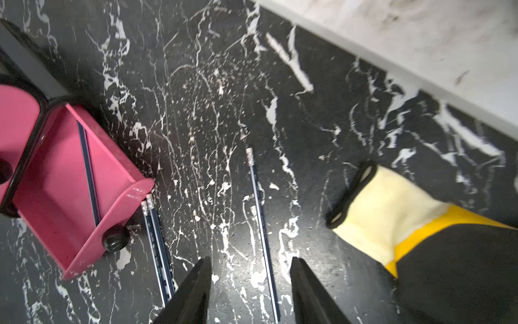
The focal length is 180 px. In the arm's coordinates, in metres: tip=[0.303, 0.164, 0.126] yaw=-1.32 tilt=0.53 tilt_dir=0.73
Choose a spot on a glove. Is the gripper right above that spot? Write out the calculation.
Glove: at (392, 213)
Spot straight below the gripper: (279, 211)
Gap right in the picture ~ 0.107 m
Gap up in the picture ~ 0.009 m
Picture right, in the arm's axes = (cos(yaw), sin(yaw)) = (cos(-1.32), sin(-1.32)) = (0.248, -0.969)
Picture up, in the arm's axes = (-sin(yaw), cos(yaw)) = (0.969, 0.248)
Move = gap right * picture right + gap up * picture up = 0.107 * (0.248, -0.969) + 0.009 * (0.969, 0.248) = (0.035, -0.101) m
Target = tip + move = (0.303, 0.164) + (0.035, -0.101) = (0.338, 0.063) m
Length of the move = sqrt(0.035**2 + (-0.101)**2) = 0.107 m
Lined up (within 0.02 m)? 0.107 >= 0.02, so no
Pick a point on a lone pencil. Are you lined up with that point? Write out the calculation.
Lone pencil: at (261, 224)
Spot straight below the gripper: (279, 211)
Gap right in the picture ~ -0.020 m
Gap up in the picture ~ -0.014 m
Picture right, in the arm's axes = (cos(yaw), sin(yaw)) = (cos(-1.32), sin(-1.32)) = (0.248, -0.969)
Picture up, in the arm's axes = (-sin(yaw), cos(yaw)) = (0.969, 0.248)
Move = gap right * picture right + gap up * picture up = -0.020 * (0.248, -0.969) + (-0.014) * (0.969, 0.248) = (-0.019, 0.016) m
Target = tip + move = (0.303, 0.164) + (-0.019, 0.016) = (0.284, 0.180) m
Length of the move = sqrt((-0.019)**2 + 0.016**2) = 0.025 m
Lined up (within 0.02 m)? 0.025 >= 0.02, so no
